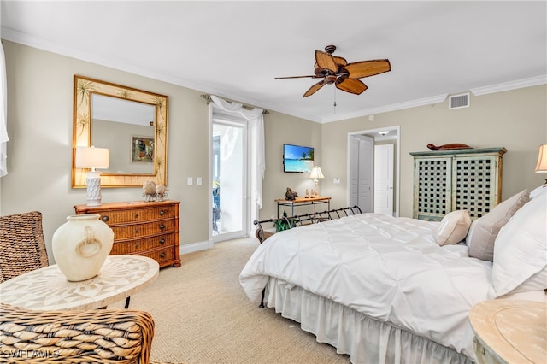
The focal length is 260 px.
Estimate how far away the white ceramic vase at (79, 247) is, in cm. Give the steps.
Edge pixels: (82, 214), (82, 281)
Real size ≈ 27.9 cm
Size in pixels = 281 − 214 = 67 px
Depth = focal length × real size / size in pixels = 260 × 27.9 / 67 = 108.3 cm
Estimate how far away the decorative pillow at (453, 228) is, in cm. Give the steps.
Edge pixels: (437, 228), (469, 228)
Real size ≈ 23.7 cm
Size in pixels = 469 − 437 = 32 px
Depth = focal length × real size / size in pixels = 260 × 23.7 / 32 = 192.6 cm
